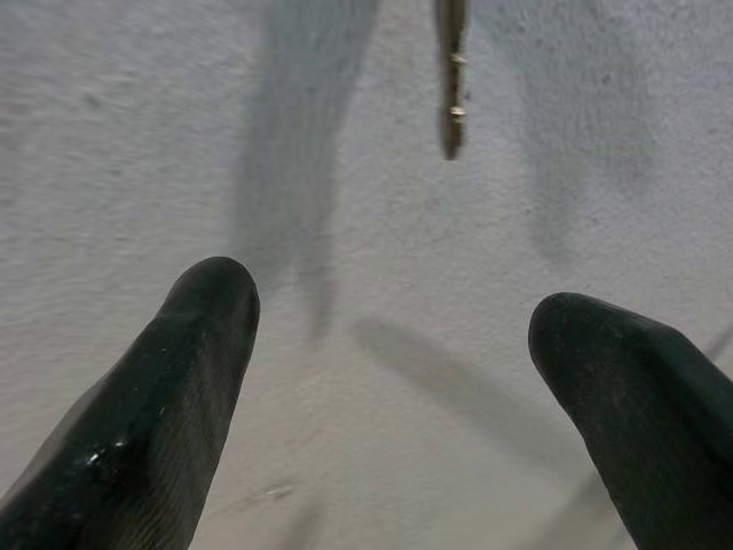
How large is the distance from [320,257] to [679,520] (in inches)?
4.04

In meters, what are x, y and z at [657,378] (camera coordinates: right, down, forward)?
(0.042, 0.016, 0.066)

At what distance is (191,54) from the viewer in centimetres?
9.7

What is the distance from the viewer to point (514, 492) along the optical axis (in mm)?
281

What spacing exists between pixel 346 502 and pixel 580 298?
0.185 meters

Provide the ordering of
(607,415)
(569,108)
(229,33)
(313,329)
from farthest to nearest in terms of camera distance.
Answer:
(313,329)
(569,108)
(229,33)
(607,415)

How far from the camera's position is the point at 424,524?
27.0cm

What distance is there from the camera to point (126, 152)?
10.3 cm

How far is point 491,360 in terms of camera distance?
0.199 meters

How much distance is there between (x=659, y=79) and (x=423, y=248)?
8.7 cm

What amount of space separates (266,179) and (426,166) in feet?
0.148

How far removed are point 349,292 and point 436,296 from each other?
3.4 cm

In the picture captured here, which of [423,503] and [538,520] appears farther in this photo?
[538,520]

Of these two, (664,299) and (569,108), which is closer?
(569,108)

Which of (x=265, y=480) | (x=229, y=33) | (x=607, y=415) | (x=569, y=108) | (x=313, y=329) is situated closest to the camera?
(x=607, y=415)

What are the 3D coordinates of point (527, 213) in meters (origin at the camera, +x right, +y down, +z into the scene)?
(0.054, -0.019, 0.154)

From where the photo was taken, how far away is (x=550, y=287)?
0.181m

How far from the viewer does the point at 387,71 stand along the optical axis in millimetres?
112

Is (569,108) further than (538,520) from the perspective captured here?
No

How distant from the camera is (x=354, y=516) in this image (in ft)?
0.792

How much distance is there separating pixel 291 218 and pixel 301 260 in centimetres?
1.5

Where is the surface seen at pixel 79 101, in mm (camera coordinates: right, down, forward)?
(-59, -35, 95)

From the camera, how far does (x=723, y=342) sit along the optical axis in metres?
0.248
